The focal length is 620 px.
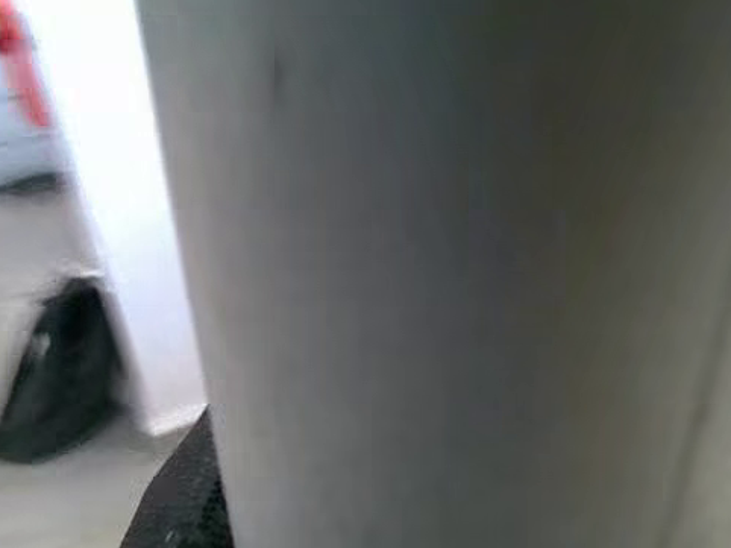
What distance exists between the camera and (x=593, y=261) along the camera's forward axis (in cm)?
4.8

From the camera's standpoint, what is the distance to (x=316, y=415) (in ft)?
0.186

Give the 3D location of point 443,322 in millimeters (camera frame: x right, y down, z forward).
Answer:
(7, 4, 51)

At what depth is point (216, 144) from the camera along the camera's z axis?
2.09 inches

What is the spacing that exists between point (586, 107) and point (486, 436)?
0.028m

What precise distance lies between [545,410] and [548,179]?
2.0 cm

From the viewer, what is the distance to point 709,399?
2.14 inches

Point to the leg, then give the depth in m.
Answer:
(493,283), 0.049 m

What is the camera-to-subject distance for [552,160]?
0.045m

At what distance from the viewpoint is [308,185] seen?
0.163 ft

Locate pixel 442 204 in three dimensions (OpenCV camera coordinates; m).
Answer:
(0.006, -0.005, 0.047)

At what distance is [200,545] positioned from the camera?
0.063 metres

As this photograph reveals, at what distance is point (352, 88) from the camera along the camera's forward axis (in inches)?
1.81

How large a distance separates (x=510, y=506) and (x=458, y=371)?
0.015m

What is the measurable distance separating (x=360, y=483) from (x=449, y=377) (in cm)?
1.4
